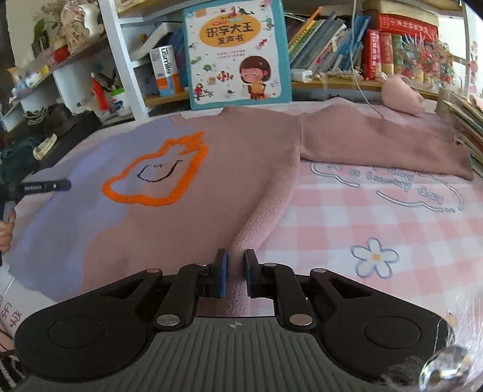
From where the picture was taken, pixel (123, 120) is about 0.651 m away.
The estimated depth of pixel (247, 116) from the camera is 0.374 m.
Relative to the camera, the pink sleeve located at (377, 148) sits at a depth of 0.256 m.
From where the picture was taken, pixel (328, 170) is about 0.248 m away.
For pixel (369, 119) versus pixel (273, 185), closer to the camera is pixel (273, 185).
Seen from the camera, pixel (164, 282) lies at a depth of 0.082 m.
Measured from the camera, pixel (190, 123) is 0.414 m away.
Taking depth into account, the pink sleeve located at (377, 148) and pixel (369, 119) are 0.094 m apart.
